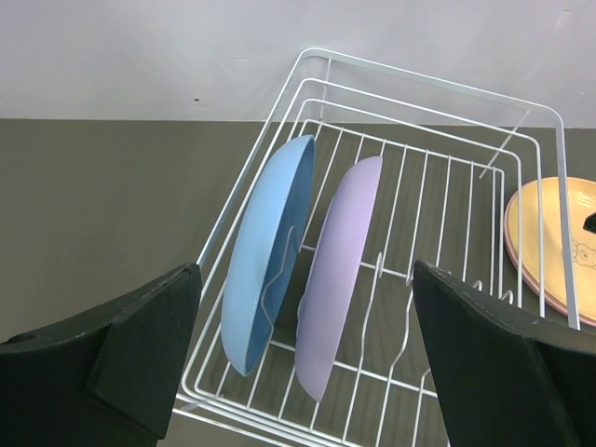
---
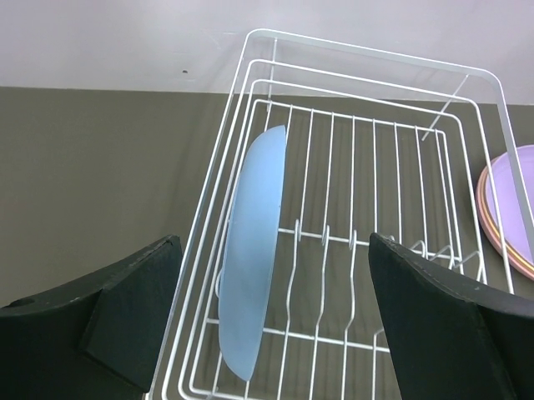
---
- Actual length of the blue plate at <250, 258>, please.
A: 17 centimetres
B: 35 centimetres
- A
